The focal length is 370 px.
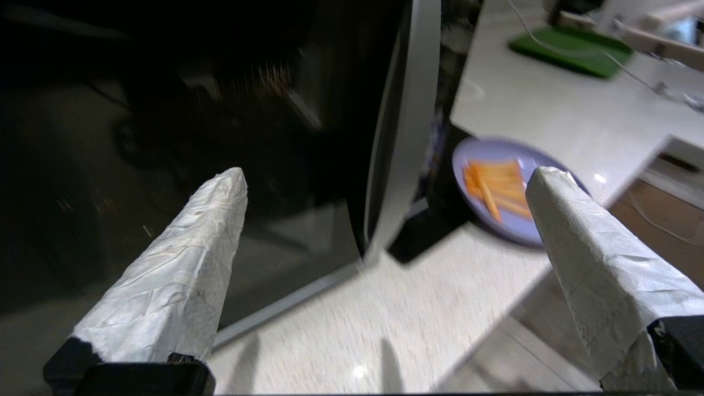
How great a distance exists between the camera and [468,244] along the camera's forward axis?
41.8 centimetres

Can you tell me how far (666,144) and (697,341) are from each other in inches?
33.07

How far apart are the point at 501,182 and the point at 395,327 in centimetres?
27.4

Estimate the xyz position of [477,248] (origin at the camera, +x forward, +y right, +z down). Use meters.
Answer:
(0.415, 0.140, 0.056)

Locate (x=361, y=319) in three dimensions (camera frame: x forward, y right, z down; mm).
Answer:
(335, 8, 110)

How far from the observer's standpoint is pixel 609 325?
8.1cm

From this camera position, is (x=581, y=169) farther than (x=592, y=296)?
Yes

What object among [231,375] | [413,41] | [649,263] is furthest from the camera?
[231,375]

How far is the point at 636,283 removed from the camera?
7.8 cm

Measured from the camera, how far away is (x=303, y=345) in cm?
31.1

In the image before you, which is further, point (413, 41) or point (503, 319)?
point (503, 319)

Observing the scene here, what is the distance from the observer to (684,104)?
820 mm

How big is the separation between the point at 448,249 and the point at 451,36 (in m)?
0.220

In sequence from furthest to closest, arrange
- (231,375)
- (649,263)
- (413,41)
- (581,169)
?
(581,169) > (231,375) > (413,41) > (649,263)

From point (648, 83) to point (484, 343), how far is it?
2.924ft

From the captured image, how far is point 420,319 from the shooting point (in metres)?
0.341

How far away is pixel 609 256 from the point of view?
85mm

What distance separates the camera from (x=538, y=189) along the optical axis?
116 millimetres

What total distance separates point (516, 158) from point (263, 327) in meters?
0.430

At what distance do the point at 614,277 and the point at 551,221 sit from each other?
0.094ft

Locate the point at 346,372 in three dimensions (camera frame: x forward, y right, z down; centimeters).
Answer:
(29.9, -0.4, 14.1)

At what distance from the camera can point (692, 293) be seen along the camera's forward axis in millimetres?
75

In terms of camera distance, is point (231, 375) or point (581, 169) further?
point (581, 169)
